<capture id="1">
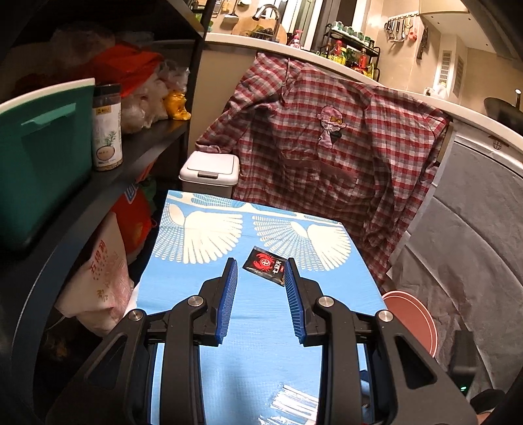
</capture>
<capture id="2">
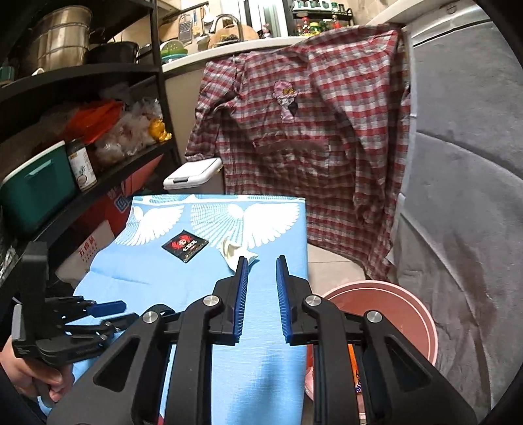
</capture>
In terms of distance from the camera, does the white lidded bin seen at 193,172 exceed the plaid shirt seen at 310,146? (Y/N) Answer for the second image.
Y

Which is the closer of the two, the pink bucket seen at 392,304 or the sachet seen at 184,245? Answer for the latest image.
pink bucket

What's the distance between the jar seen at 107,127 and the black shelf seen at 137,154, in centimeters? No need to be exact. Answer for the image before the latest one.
12

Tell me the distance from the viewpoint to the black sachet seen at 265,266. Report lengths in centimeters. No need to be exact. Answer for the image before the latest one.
39

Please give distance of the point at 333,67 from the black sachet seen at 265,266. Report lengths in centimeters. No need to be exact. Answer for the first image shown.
76

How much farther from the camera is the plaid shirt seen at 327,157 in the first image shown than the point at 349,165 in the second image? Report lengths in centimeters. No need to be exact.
15

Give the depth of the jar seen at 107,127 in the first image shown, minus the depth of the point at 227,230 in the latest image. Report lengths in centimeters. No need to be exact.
-21

